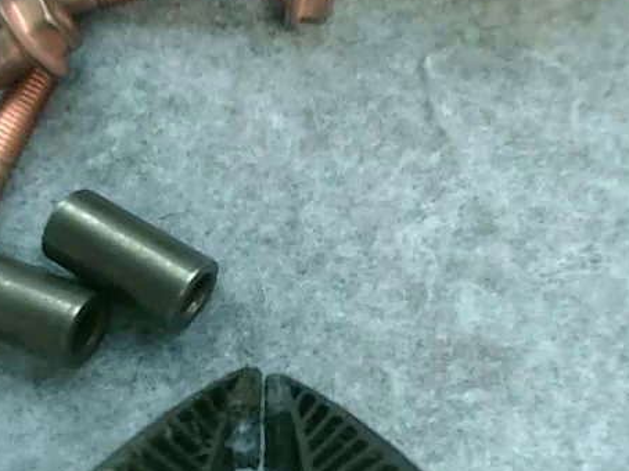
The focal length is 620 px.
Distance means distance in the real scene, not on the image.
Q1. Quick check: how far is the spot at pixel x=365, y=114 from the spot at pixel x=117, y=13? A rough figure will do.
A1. Roughly 66 millimetres in a straight line.

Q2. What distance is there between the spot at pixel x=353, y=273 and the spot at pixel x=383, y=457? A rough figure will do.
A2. ~48 millimetres

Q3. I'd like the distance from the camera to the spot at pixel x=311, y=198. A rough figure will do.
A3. I'd estimate 143 millimetres.

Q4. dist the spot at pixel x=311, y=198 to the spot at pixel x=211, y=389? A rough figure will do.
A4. My estimate is 51 millimetres.

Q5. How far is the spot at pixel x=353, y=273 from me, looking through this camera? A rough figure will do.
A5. 139 millimetres from the camera.

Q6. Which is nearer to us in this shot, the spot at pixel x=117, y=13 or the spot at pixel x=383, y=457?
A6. That's the spot at pixel x=383, y=457.

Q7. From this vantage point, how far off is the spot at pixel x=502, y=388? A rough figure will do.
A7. Depth: 132 millimetres.

